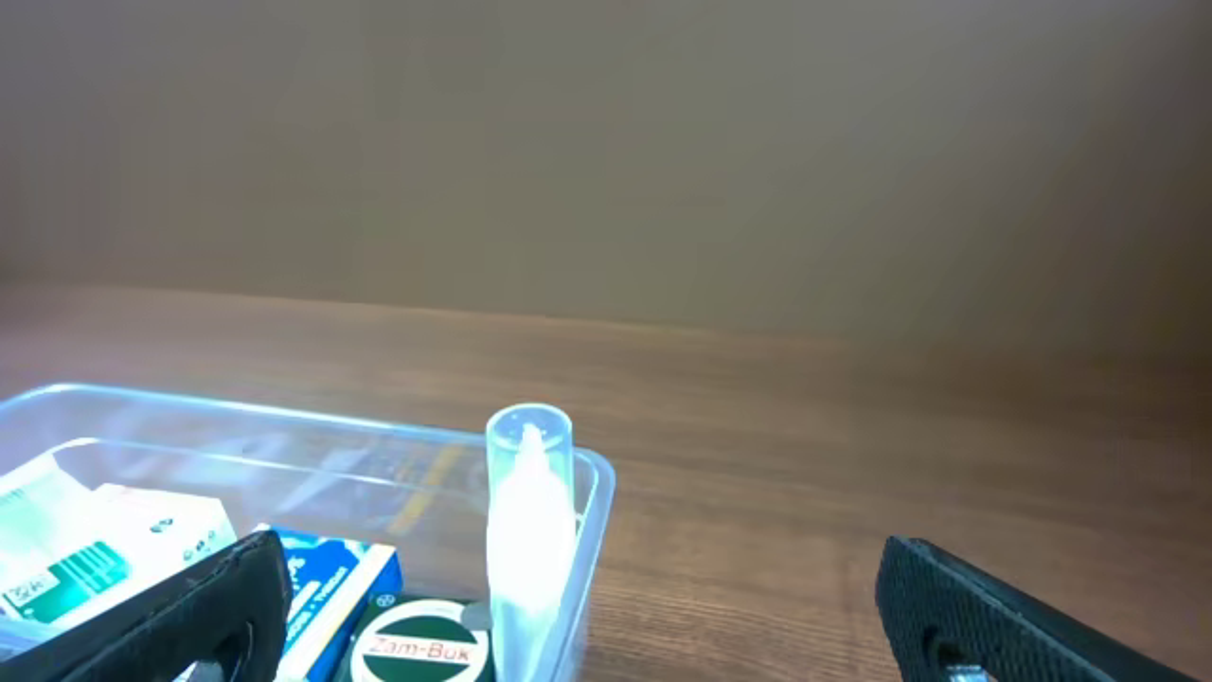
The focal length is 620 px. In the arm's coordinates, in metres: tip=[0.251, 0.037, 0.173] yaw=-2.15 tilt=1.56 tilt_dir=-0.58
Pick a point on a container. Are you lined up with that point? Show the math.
Container: pixel (360, 480)
Spot straight below the gripper: below the image
Gap right in the image ≈ -0.122 m
Gap up in the image ≈ 0.178 m
Image right, in the arm's axes = (cos(yaw), sin(yaw)) = (cos(-2.15), sin(-2.15)) = (-0.547, -0.837)
Image up, in the arm's axes = (-sin(yaw), cos(yaw)) = (0.837, -0.547)
Move = gap right · image right + gap up · image up = -0.122 · (-0.547, -0.837) + 0.178 · (0.837, -0.547) = (0.216, 0.005) m
Goal = tip + move = (0.251, 0.037) + (0.216, 0.005) = (0.467, 0.042) m
Length of the move = √(0.216² + 0.005²) = 0.216 m
Lined up (within 0.02 m)? 0.216 ≥ 0.02, so no
